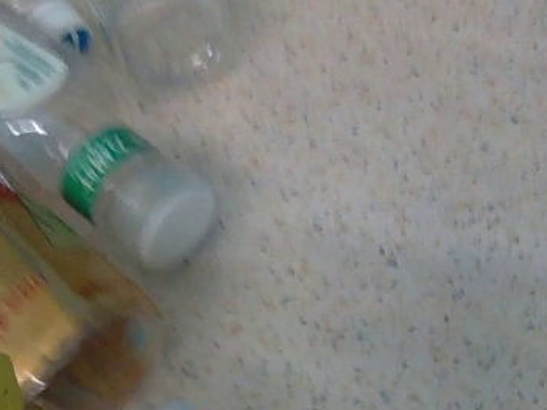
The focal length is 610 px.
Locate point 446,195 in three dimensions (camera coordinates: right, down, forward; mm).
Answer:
(80, -4, 277)

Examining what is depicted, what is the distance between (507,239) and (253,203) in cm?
11.3

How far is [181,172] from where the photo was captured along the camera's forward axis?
0.769ft

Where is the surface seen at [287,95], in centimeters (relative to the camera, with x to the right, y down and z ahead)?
(0.8, -5.7, 31.7)

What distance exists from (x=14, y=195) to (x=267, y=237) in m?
0.103

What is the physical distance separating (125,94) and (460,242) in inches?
7.28

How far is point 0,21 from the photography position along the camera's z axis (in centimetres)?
26.8

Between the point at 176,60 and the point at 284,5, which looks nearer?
the point at 176,60

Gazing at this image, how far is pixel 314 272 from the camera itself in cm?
25.9

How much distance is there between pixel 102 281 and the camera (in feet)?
0.650

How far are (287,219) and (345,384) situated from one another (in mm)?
77

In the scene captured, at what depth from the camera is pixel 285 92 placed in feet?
1.041

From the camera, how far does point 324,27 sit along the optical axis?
346mm

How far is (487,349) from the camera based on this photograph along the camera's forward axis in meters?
0.236

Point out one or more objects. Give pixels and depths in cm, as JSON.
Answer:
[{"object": "green-collared bottle", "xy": [105, 175], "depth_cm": 23.2}]

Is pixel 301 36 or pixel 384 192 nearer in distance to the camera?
pixel 384 192

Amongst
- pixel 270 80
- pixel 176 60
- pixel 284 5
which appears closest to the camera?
pixel 176 60

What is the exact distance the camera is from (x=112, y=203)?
230mm
